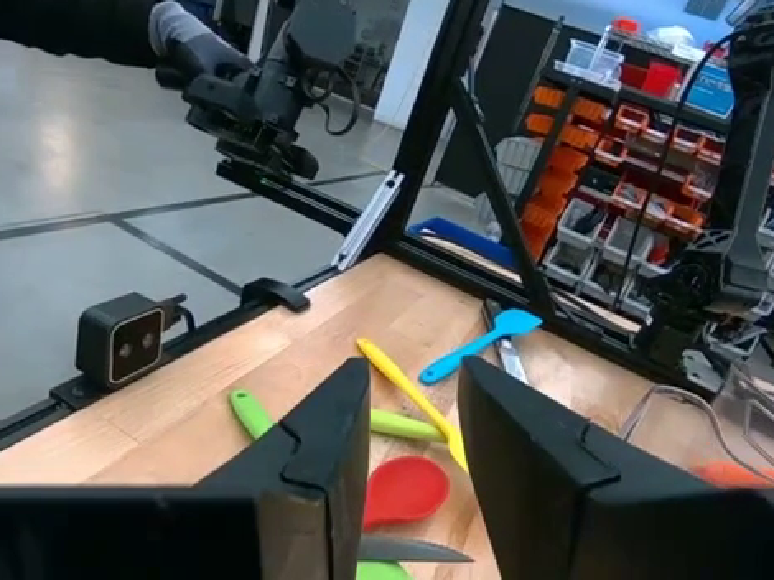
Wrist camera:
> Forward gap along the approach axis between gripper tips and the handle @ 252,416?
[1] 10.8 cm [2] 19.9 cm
[2] 19.9 cm
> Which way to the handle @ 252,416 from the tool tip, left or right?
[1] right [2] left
[2] left
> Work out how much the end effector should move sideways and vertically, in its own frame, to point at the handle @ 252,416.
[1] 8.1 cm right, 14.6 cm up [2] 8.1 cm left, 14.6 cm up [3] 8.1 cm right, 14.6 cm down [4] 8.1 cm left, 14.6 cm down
[4] 8.1 cm left, 14.6 cm down
